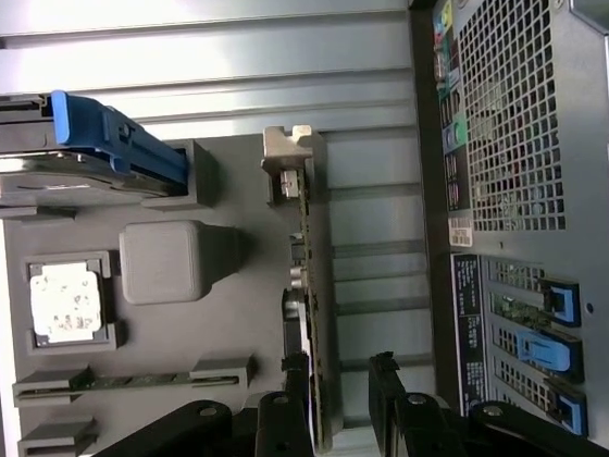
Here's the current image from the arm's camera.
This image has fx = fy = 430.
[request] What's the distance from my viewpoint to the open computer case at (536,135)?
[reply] Depth: 16.5 cm.
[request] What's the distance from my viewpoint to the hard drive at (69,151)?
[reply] Depth: 14.2 cm.
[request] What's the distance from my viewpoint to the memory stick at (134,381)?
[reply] Depth: 27.4 cm.
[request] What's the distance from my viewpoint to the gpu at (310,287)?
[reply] Depth: 21.4 cm.
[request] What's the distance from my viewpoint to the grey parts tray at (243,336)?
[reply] Depth: 28.9 cm.
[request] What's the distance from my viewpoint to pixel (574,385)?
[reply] Depth: 15.0 cm.
